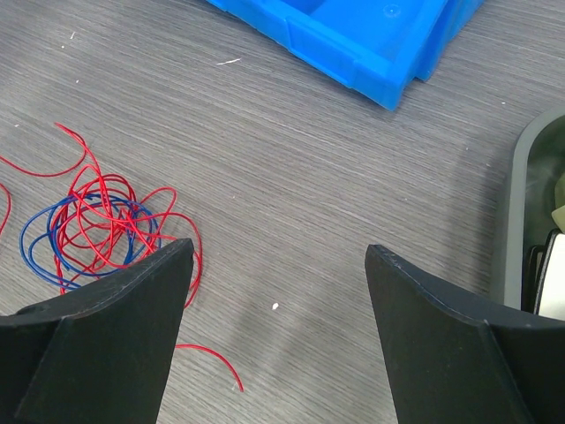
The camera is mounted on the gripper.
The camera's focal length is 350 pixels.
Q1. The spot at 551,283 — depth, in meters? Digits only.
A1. 0.205

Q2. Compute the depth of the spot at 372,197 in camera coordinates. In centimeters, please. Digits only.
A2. 28.0

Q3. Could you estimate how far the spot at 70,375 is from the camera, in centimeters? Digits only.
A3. 6.7

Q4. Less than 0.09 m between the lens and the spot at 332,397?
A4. no

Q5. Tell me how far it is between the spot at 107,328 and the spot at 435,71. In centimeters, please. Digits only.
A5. 33.6

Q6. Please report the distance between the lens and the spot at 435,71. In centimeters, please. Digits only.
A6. 31.6

